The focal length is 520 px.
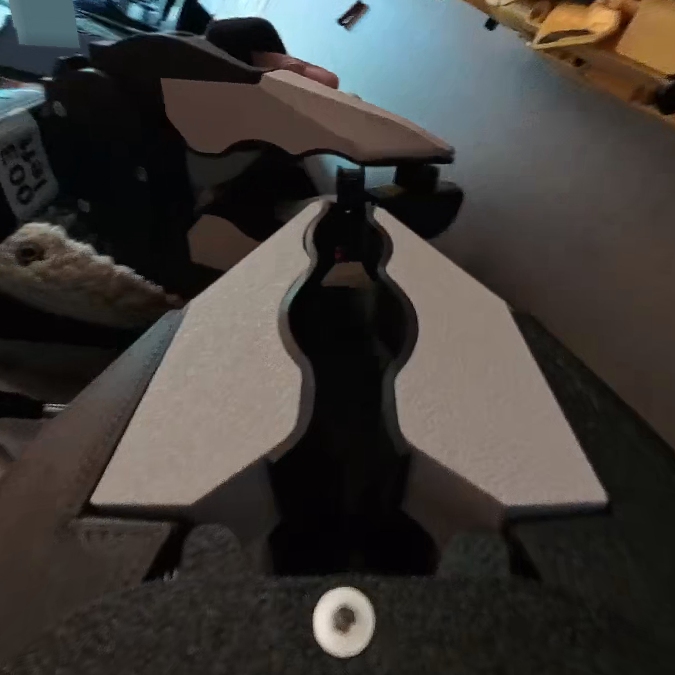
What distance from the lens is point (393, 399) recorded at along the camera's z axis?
8.0 centimetres

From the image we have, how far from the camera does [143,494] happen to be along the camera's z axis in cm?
6.9

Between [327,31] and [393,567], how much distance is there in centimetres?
35.1

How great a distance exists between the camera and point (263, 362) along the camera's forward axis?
8.6 centimetres

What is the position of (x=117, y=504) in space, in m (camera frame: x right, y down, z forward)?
(-0.027, 0.020, 0.068)

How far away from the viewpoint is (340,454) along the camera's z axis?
0.199 metres

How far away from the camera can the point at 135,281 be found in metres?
0.308

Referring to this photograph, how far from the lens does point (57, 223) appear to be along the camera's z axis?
1.258 ft

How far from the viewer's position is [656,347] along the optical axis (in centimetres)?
13.2

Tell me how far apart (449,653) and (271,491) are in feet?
0.099

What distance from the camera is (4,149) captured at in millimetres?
182

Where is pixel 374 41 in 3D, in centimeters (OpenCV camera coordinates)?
(2.3, -18.3, 29.3)

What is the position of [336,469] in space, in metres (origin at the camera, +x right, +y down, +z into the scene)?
(0.000, 0.045, 0.197)

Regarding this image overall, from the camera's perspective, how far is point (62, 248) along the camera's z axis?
0.296 m
